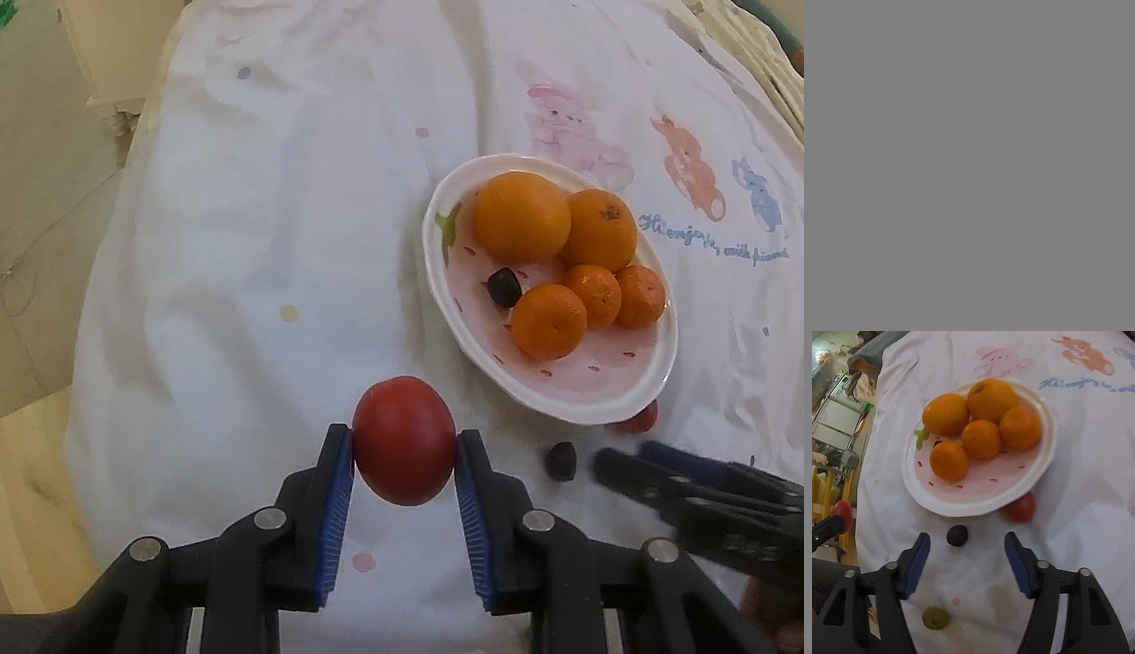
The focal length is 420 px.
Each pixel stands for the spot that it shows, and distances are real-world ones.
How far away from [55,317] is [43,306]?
48 mm

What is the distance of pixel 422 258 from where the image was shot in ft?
0.801

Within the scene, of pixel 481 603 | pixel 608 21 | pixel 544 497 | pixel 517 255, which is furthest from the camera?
pixel 608 21

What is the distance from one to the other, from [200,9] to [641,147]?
0.444 metres

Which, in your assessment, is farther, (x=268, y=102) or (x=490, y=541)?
(x=268, y=102)

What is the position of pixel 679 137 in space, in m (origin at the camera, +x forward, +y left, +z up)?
(0.381, -0.326, 0.225)

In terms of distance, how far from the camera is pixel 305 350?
0.663 feet

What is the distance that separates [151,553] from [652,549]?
9.8cm

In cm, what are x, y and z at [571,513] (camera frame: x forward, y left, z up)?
(21.6, -9.9, -10.8)

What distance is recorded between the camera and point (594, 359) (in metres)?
0.261

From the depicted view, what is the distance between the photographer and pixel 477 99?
12.26 inches

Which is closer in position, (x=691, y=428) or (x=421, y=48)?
(x=691, y=428)

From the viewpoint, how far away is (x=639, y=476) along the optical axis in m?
0.157

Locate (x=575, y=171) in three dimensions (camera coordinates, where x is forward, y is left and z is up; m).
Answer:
(0.316, -0.145, 0.131)

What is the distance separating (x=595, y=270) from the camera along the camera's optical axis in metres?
0.246

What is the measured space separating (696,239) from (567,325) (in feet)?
0.738

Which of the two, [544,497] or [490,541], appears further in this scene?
[544,497]

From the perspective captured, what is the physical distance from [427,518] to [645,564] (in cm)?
14.9

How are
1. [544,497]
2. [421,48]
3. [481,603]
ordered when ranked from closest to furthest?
[481,603] < [544,497] < [421,48]

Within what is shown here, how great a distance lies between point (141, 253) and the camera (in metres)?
0.200

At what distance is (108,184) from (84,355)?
0.772 meters

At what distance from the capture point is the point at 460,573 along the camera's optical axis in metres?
0.185

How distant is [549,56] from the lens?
0.374 meters
